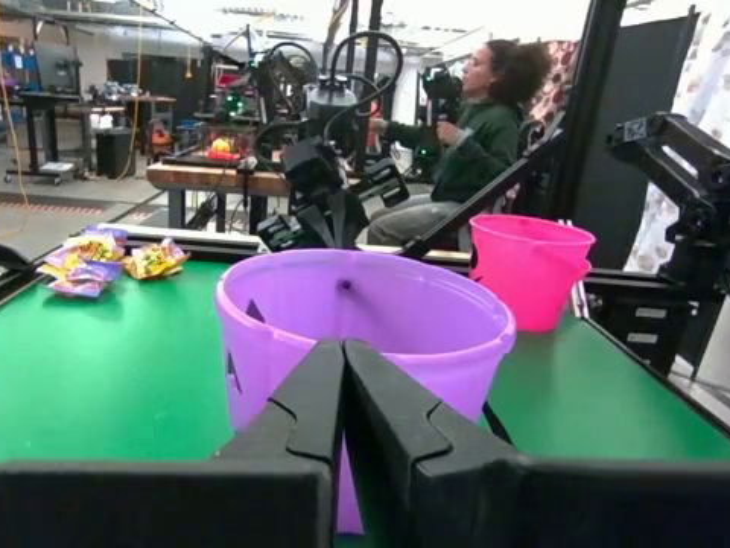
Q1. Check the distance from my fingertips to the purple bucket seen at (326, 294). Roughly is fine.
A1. 0.27 metres

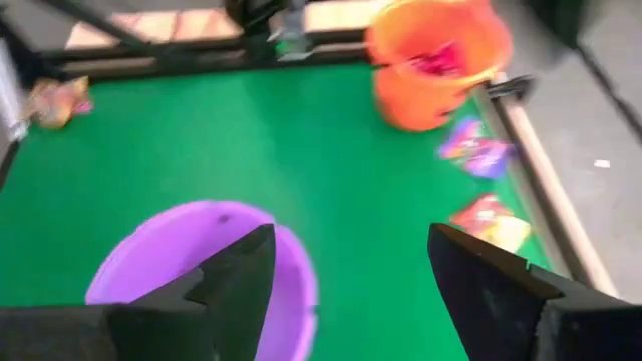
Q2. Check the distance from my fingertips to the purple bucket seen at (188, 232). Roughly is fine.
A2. 0.26 metres

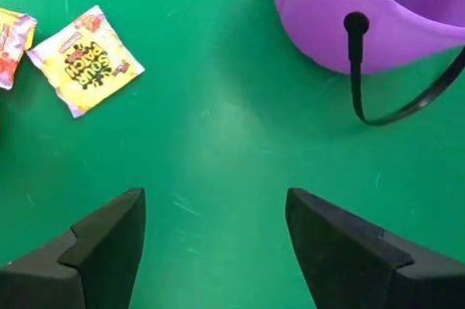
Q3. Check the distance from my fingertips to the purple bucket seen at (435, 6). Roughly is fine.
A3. 0.31 metres

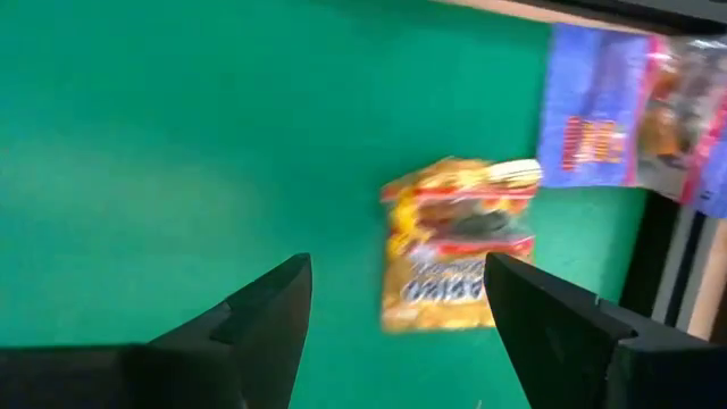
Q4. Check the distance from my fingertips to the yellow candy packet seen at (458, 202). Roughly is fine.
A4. 0.07 metres

